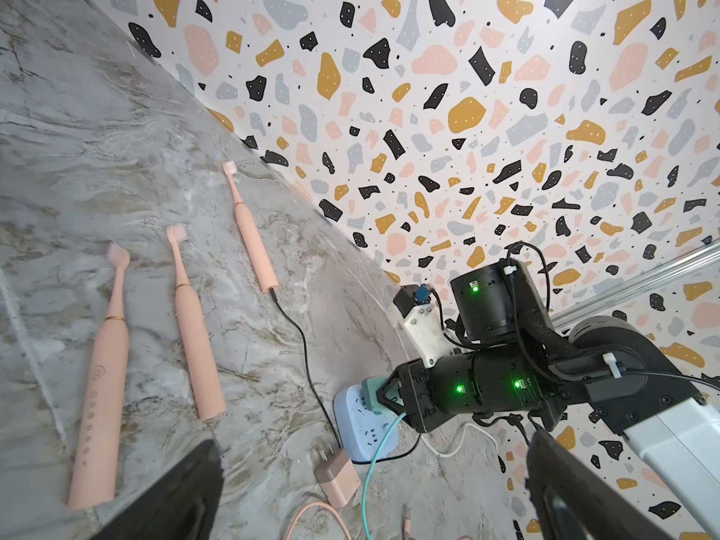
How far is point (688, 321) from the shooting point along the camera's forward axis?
2.234 ft

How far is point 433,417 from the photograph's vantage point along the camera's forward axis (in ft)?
1.008

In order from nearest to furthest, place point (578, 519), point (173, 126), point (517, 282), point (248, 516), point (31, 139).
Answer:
point (578, 519) < point (517, 282) < point (248, 516) < point (31, 139) < point (173, 126)

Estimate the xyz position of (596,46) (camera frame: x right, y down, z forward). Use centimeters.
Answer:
(38.2, -33.8, 48.8)

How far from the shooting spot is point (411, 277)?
2.654 ft

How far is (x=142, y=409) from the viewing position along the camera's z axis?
0.887 feet

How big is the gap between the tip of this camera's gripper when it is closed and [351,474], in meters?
0.325

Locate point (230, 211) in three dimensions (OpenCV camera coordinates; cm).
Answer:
(-19.4, -8.1, 46.7)

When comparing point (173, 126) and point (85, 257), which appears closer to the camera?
point (85, 257)

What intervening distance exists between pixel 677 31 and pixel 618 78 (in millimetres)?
82

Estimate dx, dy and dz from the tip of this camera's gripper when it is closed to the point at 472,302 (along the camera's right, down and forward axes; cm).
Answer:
(9.9, -2.5, 17.9)

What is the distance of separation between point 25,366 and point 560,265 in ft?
3.058

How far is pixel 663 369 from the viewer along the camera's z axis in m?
0.201

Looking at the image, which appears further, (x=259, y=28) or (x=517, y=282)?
(x=259, y=28)

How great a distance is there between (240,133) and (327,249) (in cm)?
26.5

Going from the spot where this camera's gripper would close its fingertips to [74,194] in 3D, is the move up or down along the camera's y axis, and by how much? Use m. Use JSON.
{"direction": "up", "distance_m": 0.125}

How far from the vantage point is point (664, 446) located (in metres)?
0.195

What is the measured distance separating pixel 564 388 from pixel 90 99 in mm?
586

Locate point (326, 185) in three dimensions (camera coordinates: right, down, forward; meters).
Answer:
(-0.070, -0.168, 0.659)

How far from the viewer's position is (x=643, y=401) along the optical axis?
0.202 meters

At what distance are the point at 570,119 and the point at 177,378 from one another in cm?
72.0

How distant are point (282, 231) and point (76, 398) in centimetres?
34.0

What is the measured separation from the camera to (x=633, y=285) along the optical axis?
2.516 ft

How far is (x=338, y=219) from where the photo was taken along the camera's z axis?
2.330 ft

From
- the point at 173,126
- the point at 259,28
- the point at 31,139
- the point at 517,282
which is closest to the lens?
the point at 517,282

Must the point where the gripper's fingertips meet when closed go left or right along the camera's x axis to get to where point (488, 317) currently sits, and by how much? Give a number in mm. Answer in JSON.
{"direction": "right", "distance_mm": 111}

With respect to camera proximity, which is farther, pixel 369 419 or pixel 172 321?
pixel 369 419
